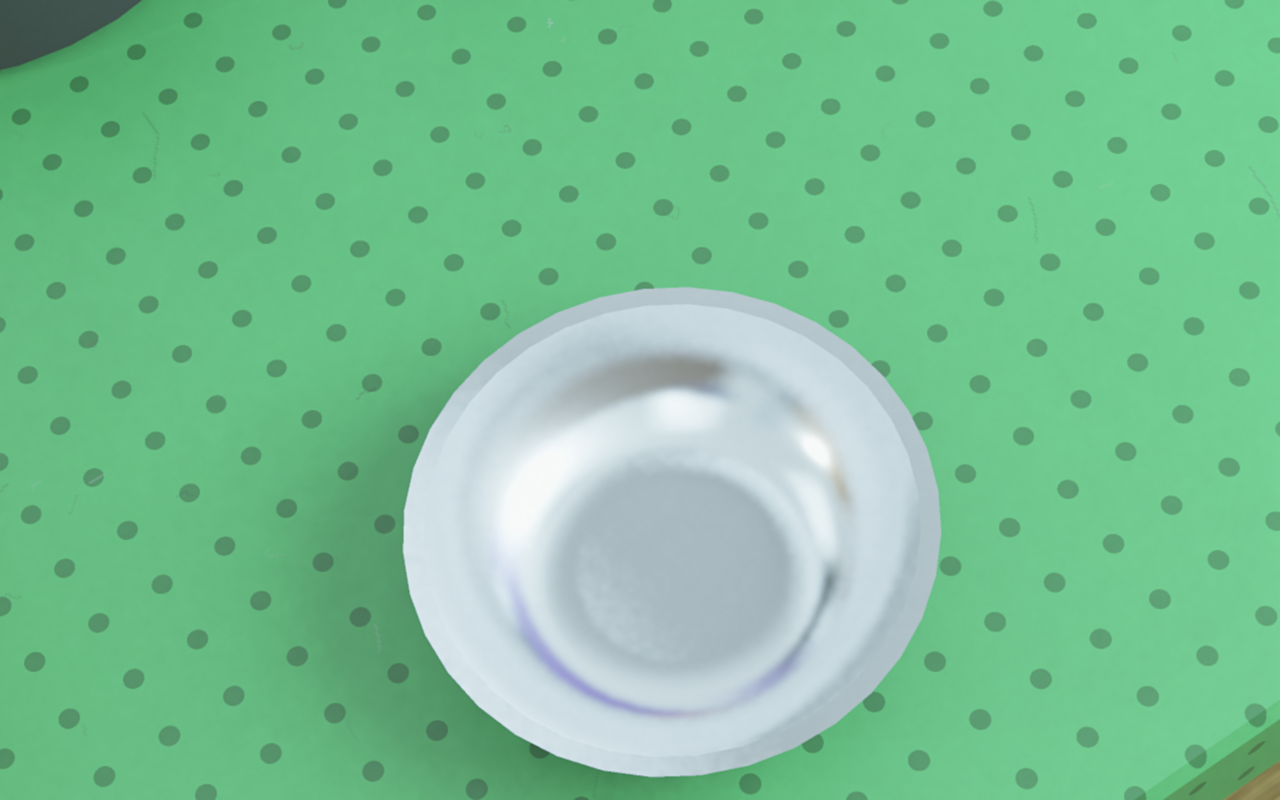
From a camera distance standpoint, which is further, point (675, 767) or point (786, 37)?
point (786, 37)

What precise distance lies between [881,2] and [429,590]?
14.0 cm

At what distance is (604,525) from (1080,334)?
0.084 meters

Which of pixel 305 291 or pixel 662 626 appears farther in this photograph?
pixel 305 291

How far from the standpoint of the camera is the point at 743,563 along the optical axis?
0.427 meters

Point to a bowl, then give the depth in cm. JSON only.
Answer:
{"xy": [672, 532], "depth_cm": 43.1}

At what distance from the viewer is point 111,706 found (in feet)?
1.400

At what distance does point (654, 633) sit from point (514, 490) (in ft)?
0.104

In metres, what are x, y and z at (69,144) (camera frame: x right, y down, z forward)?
(-0.098, -0.044, 0.475)

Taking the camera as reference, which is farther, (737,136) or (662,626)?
(737,136)

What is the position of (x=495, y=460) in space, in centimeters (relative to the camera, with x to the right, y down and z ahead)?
(-2.2, 0.9, 42.9)

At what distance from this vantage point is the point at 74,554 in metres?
0.439

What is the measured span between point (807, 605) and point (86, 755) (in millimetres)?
113

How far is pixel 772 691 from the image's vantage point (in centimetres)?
41.5

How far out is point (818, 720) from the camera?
1.299 ft

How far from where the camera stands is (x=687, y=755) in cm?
39.6

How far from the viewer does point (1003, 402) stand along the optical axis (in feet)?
1.451

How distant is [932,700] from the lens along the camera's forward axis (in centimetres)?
42.0
